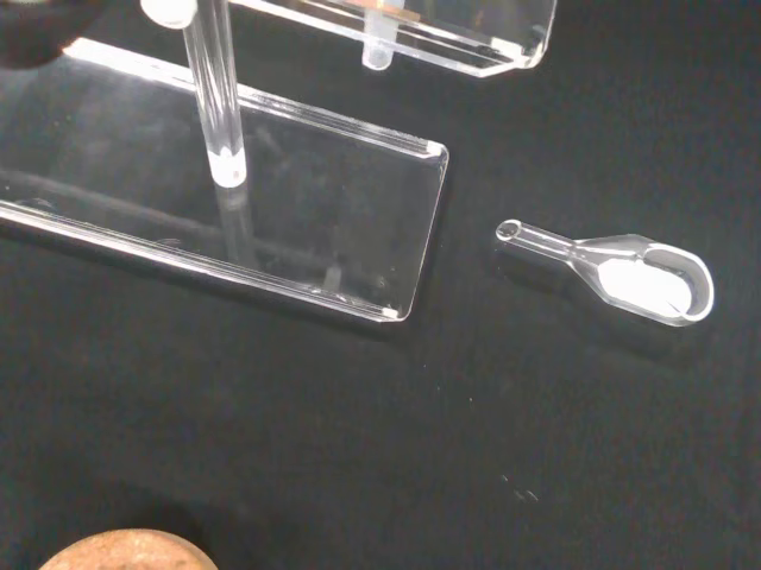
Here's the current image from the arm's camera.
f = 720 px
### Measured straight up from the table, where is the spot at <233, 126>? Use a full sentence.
Measured up from the table, the spot at <233, 126> is at 5.1 centimetres.

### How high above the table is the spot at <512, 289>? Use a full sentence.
Measured up from the table, the spot at <512, 289> is at 0.0 centimetres.

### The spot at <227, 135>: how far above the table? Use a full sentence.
The spot at <227, 135> is 4.6 centimetres above the table.

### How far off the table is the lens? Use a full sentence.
The lens's height over the table is 31.9 centimetres.

